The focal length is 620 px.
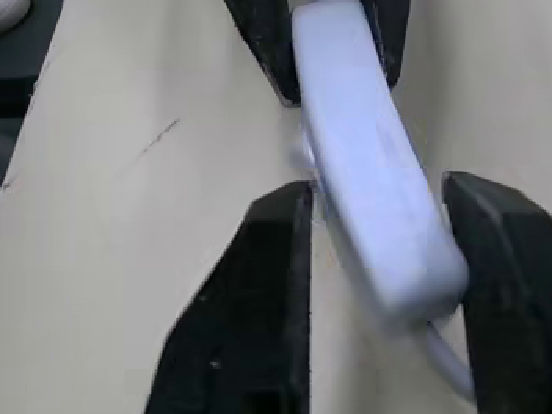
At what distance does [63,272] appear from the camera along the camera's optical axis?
17.6 centimetres

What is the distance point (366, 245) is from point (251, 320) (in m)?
0.021

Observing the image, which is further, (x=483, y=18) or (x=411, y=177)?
(x=483, y=18)

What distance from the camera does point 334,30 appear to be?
3.98 inches

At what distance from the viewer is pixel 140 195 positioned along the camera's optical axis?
0.182m

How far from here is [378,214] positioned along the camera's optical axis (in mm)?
84

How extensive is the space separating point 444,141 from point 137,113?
0.307ft

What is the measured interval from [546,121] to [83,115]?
0.140 meters

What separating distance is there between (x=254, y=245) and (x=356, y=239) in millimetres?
15

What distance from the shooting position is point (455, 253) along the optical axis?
0.083m

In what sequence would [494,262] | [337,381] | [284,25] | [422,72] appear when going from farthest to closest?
[422,72], [337,381], [284,25], [494,262]

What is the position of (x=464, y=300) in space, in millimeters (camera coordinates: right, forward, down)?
(26, 86, 13)

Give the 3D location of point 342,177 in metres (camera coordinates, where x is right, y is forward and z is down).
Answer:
(0.009, 0.087, -0.004)

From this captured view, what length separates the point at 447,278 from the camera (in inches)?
3.19

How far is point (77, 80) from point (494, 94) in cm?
13.1

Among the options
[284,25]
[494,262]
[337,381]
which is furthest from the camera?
[337,381]

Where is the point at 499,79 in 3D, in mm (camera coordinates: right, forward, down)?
(67, 179, -38)

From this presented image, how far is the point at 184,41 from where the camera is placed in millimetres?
201

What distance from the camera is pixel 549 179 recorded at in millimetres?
165

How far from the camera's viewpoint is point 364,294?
88 mm

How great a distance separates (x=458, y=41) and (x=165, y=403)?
0.156 m
